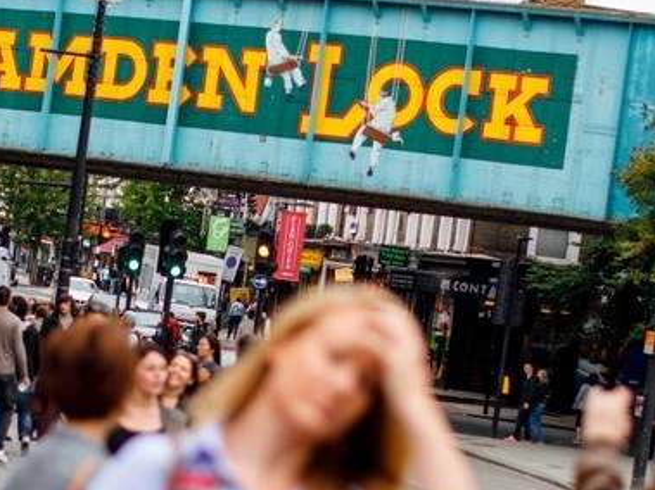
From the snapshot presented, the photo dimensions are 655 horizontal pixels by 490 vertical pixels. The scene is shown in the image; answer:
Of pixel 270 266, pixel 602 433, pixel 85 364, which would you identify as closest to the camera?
pixel 602 433

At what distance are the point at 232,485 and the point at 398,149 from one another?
3302 cm

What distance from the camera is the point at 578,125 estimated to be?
118 ft

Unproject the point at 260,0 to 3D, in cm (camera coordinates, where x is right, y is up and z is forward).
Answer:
(-134, 485, 3684)

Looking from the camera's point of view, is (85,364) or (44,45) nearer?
(85,364)

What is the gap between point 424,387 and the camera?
347cm

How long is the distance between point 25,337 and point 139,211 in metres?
53.7

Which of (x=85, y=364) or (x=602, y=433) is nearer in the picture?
(x=602, y=433)

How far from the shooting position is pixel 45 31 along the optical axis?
123 feet

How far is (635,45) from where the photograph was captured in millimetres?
35991

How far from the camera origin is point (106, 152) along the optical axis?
121 ft

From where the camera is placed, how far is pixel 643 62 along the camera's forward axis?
35.9 meters

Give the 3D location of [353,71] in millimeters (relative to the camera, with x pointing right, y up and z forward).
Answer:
(502, 3399, 36486)

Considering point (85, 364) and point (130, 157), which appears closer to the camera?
point (85, 364)

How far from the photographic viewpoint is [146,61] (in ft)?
122

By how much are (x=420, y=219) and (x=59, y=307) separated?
37944mm

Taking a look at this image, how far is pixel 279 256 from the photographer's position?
202 ft

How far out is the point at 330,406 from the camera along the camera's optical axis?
3.34m

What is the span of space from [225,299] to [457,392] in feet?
52.7

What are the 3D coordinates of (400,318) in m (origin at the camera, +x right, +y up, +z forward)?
(0.13, -0.13, 3.40)

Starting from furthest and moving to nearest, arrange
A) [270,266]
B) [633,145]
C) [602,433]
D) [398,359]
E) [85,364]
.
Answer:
[270,266] → [633,145] → [85,364] → [602,433] → [398,359]

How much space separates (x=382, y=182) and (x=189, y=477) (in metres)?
33.0

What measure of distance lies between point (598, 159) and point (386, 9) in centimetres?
504
